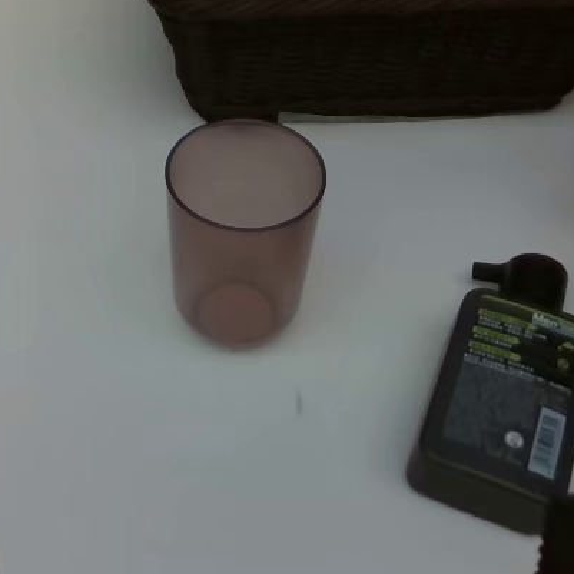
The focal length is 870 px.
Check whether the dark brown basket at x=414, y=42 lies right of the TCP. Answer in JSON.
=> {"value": true}
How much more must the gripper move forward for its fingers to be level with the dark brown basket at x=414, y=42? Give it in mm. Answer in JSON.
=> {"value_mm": 394}
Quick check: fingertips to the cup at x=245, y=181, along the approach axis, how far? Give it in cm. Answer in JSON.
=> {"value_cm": 30.4}
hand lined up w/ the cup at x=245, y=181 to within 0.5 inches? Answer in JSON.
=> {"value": false}
